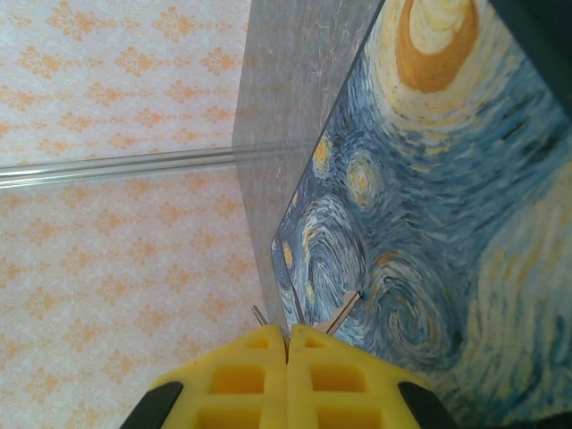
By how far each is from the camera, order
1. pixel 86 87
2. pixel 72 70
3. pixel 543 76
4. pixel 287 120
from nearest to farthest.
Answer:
pixel 543 76 < pixel 287 120 < pixel 72 70 < pixel 86 87

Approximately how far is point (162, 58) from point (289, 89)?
0.278 m

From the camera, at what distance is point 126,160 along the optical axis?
74.9cm

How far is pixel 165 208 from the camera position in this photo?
0.762 m

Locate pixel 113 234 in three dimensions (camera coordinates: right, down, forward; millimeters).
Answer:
(-364, 48, 720)

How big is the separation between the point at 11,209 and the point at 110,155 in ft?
0.709

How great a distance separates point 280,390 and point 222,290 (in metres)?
0.694

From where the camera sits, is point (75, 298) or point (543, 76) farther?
point (75, 298)

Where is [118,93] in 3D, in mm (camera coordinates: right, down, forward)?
(-283, -195, 574)

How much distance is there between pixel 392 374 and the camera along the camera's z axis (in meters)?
0.067

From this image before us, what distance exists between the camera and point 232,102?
2.165 ft

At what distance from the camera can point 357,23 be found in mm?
217

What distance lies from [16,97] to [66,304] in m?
0.373

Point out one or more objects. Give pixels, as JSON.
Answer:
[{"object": "thin metal key", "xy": [345, 307]}, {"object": "box lid", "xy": [429, 179]}]

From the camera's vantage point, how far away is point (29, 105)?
553 millimetres

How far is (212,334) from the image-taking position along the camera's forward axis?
0.695 metres

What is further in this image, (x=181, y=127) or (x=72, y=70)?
(x=181, y=127)

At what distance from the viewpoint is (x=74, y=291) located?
66.8 centimetres
